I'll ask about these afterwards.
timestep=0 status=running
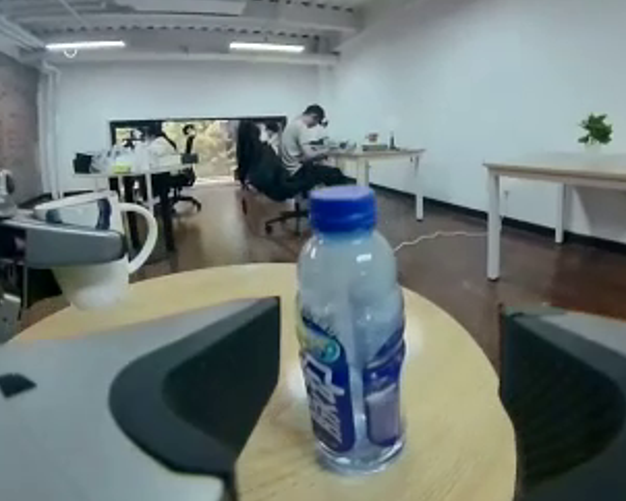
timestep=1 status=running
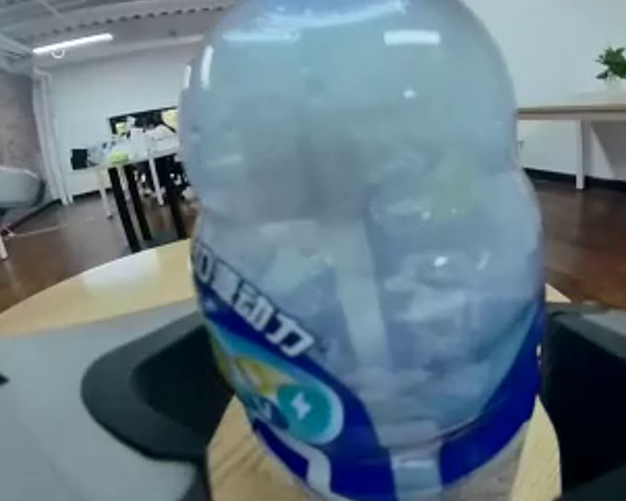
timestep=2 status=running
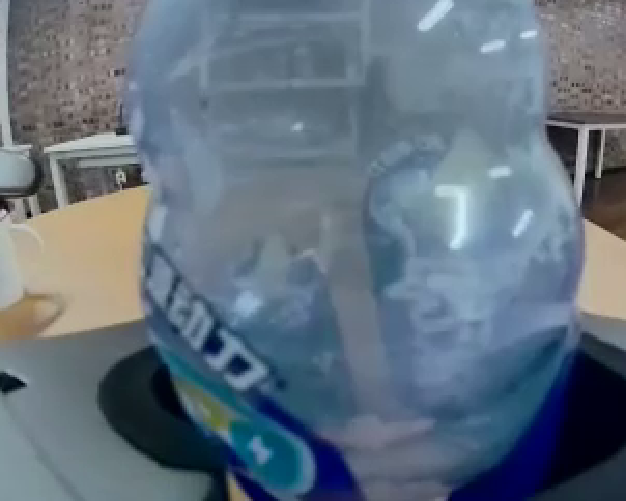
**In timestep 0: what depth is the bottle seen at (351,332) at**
~0.2 m

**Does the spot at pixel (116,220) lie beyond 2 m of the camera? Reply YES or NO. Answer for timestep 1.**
YES

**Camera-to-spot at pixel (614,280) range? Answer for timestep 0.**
~1.4 m

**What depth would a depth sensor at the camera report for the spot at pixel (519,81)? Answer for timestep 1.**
~1.9 m

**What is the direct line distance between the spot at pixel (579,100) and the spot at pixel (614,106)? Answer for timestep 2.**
~0.6 m

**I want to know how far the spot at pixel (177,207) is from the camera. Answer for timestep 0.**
~4.3 m

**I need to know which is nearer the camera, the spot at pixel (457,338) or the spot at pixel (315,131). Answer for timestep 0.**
the spot at pixel (457,338)

